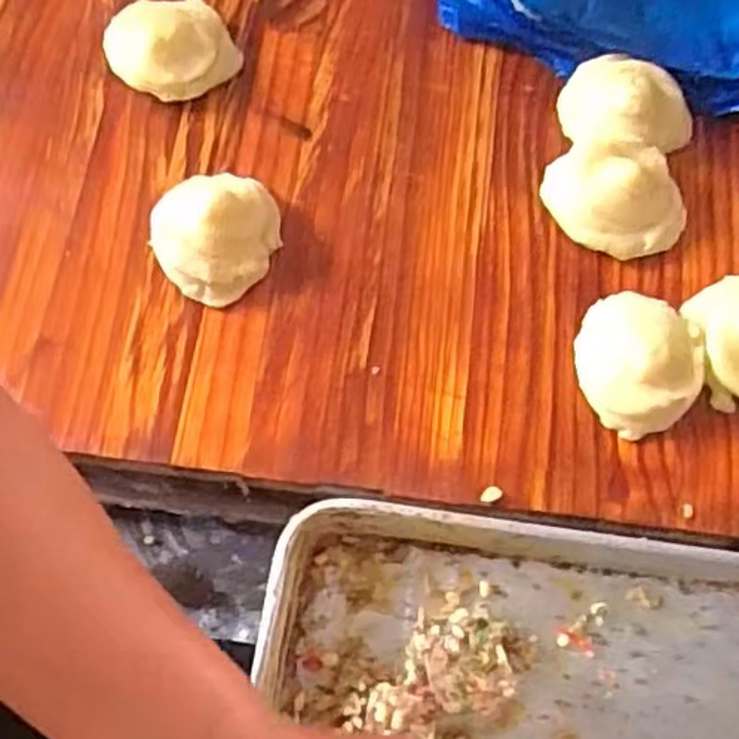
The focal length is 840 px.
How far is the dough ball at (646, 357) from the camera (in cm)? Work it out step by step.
Edges: (631, 291), (632, 442)
Real size ≈ 9.1 cm
Apparent size = √((632 − 631)² + (442 − 291)²) = 151 px
Depth = focal length × real size / apparent size = 840 × 9.1 / 151 = 50.6 cm
